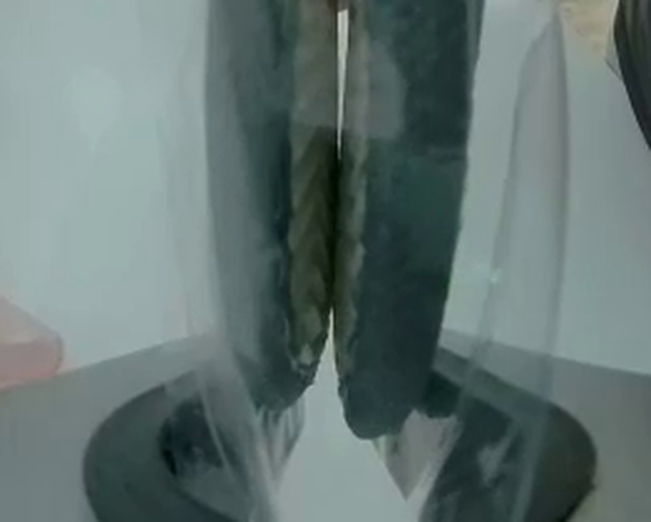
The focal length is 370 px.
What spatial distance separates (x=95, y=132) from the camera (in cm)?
46.3

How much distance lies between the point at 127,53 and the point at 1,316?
0.470 meters

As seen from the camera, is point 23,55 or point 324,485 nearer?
point 324,485

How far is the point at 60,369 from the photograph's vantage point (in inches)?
12.90

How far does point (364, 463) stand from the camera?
22.2cm

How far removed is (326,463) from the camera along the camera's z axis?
22.9cm

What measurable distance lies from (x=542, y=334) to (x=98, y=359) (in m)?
0.343

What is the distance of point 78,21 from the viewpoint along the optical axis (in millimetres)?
414

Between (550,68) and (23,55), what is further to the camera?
(23,55)

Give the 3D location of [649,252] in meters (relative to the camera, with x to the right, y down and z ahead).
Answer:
(0.209, 0.009, 0.206)

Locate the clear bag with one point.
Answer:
[528,177]

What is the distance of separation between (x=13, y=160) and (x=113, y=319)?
0.701 feet

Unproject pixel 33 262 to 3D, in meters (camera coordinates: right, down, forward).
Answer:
(-0.316, 0.021, 0.363)

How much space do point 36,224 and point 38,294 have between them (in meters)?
0.077

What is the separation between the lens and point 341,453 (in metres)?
0.228

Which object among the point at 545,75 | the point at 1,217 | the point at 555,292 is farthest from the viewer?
the point at 1,217

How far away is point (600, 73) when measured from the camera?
0.847 feet

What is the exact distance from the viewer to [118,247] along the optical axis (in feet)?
1.196
